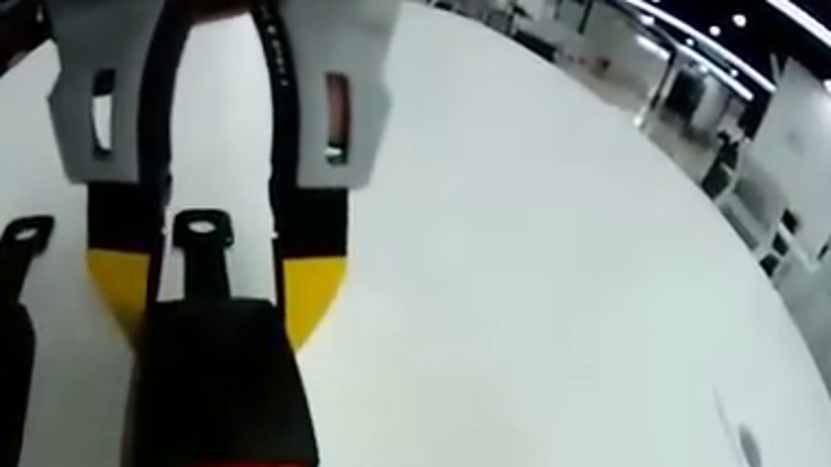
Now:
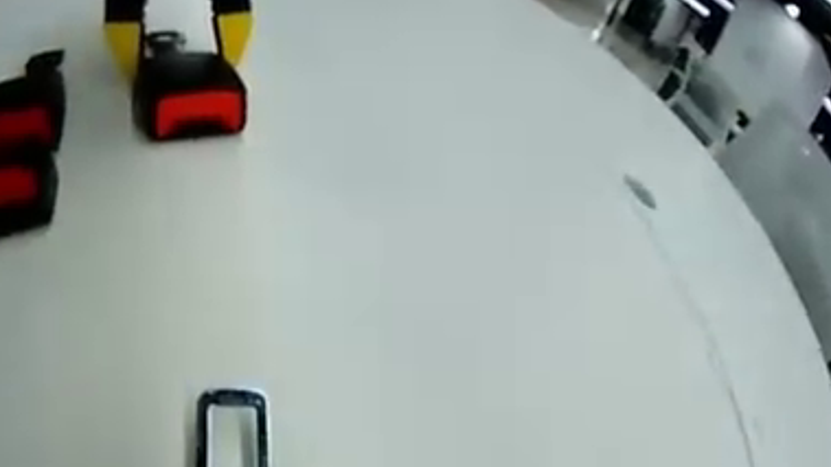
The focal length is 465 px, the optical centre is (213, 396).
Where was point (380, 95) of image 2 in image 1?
[497, 357]
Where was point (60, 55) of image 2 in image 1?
[46, 230]
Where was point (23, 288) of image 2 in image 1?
out of view
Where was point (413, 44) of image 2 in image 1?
[525, 223]
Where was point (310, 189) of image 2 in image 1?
out of view
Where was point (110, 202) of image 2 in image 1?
out of view
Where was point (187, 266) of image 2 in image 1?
out of view
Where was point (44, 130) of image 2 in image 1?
out of view
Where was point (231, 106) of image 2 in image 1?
out of view
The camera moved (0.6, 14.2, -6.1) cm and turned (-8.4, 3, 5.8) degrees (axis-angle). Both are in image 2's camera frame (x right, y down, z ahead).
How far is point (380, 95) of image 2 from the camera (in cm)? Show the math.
Match in image 1: (497, 357)
Lens distortion: too large to triangulate
Estimated depth ≈ 24.6 cm
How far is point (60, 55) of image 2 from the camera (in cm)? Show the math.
Match in image 1: (46, 230)
Lens distortion: too large to triangulate
Estimated depth ≈ 26.0 cm
